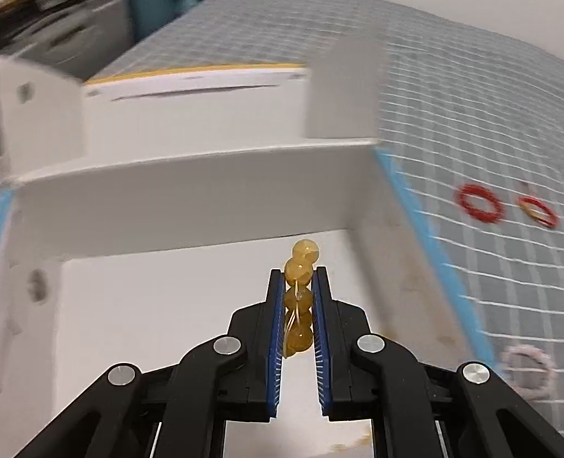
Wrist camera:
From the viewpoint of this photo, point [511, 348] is 283 mm away.
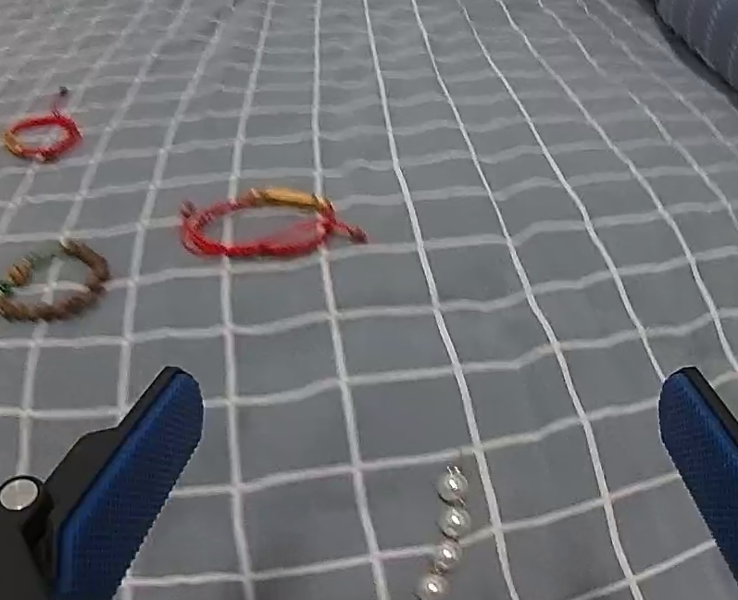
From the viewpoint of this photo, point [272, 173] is 329 mm away.
